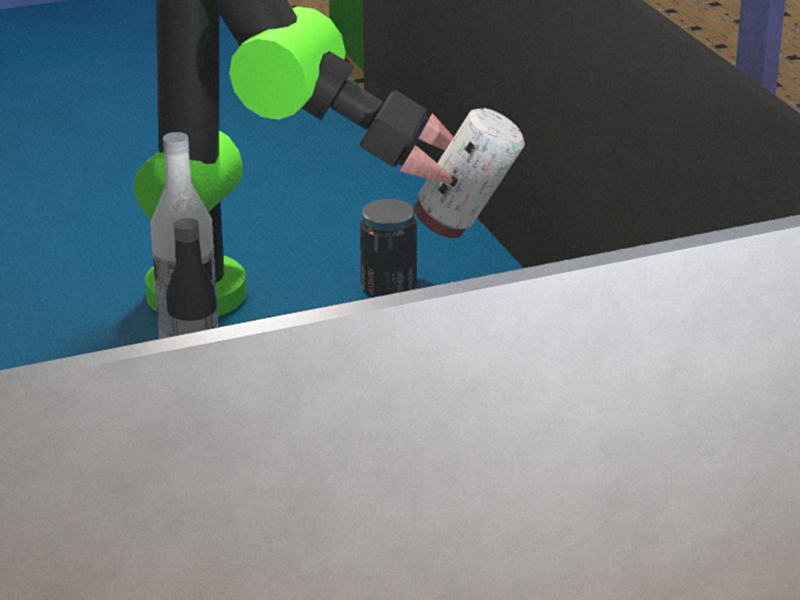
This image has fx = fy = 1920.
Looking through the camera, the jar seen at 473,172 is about 2.30 meters away.
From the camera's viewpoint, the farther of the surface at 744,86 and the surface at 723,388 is the surface at 744,86.
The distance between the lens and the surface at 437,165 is 2.29 meters.
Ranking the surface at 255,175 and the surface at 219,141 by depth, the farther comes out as the surface at 255,175.
